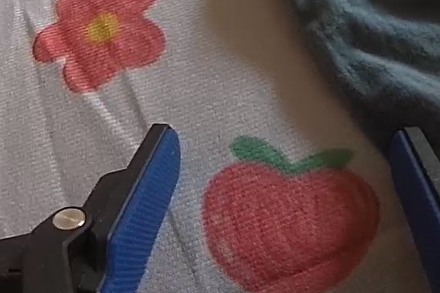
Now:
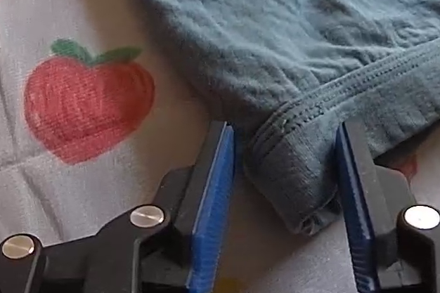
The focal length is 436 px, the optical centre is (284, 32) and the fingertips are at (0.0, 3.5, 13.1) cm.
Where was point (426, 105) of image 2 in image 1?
out of view
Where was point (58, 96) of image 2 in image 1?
[253, 220]
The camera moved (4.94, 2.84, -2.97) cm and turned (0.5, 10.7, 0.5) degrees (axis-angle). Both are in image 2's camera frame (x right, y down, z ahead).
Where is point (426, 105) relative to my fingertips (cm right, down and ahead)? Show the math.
In image 1: out of view, so can't triangulate
Depth by eye ≈ 14.2 cm
Right of the camera ≈ 4.9 cm
Down from the camera ≈ 2.5 cm
From the fingertips = (right, down, depth) - fingertips = (4.9, 2.5, 14.2) - (0.0, 3.5, 13.1) = (4.9, -1.0, 1.1) cm
Between the fingers? maybe
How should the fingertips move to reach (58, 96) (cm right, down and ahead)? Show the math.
In image 1: (253, 220)
Lens distortion: large, but it mostly cancels out here
With the camera's turn undone = (253, 220) rotated by (-0.5, -10.7, -0.5) degrees = (171, 231)
Parallax in y = 231 - 96 = 135 px
Pixels from centre = 231 - 32 = 199 px
Depth = (focal length · move down - pixels from centre · move ahead) / parallax = (436 · 2.84 - 199 · (-2.97)) / 135 = (1238.24 - (-591.03)) / 135 = 1829.27 / 135 = 13.6 cm
Right of the camera ≈ -7.9 cm
Down from the camera ≈ 2.2 cm
From the fingertips = (right, down, depth) - fingertips = (-7.9, 2.2, 13.6) - (0.0, 3.5, 13.1) = (-7.9, -1.3, 0.5) cm
Between the fingers? no
